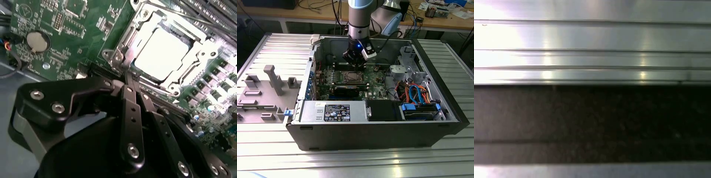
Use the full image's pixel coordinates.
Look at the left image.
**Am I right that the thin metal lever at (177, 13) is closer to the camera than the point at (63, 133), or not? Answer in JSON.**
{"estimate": false}

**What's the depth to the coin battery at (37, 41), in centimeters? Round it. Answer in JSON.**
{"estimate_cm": 14}

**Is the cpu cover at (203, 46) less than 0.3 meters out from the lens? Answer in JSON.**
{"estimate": true}

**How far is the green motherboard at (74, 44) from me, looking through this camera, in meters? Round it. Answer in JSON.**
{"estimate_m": 0.15}

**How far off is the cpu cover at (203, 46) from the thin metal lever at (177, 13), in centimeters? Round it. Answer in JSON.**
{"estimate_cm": 4}

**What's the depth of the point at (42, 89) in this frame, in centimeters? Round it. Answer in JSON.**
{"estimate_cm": 8}

